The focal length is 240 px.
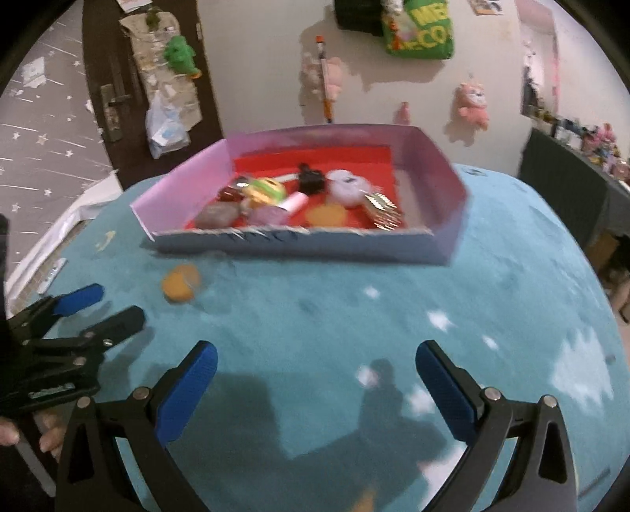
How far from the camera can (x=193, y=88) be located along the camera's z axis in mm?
839

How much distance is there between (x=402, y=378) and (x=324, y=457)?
0.209ft

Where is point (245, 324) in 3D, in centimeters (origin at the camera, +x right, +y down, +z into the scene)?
(-5.0, 3.7, 16.7)

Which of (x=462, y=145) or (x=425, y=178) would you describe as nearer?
(x=425, y=178)

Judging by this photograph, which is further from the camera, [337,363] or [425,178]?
[425,178]

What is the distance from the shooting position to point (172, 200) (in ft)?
0.86

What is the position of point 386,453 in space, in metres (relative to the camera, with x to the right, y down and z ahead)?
(0.037, 0.094, 0.096)

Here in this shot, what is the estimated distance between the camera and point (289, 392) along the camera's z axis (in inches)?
5.07

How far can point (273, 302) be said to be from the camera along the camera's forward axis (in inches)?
7.02

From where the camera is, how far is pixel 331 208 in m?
0.23

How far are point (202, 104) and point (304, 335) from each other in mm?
1430

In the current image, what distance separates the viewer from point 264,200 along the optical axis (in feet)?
0.79

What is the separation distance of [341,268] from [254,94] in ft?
4.45

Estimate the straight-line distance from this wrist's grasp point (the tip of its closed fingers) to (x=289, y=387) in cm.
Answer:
3.5

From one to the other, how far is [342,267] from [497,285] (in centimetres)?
13.4

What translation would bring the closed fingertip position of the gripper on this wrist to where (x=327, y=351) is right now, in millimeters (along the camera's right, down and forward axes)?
(6, 12, 16)

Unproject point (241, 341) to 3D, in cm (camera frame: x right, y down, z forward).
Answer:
(-5.1, 4.7, 15.7)

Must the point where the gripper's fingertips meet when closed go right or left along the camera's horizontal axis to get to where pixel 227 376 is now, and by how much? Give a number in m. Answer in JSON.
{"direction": "left", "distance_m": 0.058}

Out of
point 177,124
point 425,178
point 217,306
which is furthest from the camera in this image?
point 177,124

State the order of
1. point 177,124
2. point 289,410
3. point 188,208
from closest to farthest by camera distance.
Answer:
point 289,410 < point 188,208 < point 177,124

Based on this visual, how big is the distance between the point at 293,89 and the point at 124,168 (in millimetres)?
912

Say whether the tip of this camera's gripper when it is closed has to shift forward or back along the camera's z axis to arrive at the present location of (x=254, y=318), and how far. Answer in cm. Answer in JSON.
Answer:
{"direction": "forward", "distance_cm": 4.0}

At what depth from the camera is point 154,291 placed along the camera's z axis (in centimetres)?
20.2

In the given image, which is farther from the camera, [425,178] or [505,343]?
[425,178]

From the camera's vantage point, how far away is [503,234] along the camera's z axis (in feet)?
0.66

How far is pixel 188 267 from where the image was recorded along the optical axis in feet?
0.64

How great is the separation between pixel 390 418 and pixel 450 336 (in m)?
0.07
